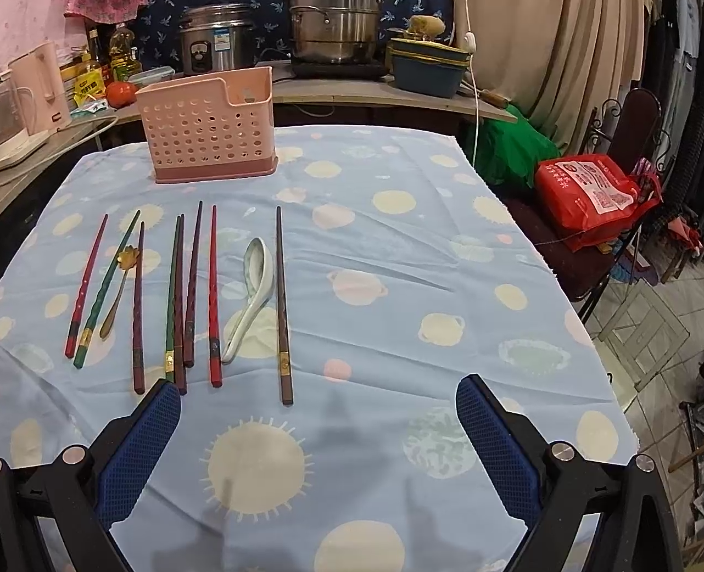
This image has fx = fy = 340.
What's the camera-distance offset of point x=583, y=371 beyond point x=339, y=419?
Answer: 1.4 inches.
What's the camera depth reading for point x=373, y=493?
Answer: 7.0 inches.
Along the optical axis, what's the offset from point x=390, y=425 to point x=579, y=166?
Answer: 27.2 inches.
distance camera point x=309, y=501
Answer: 6.7 inches.
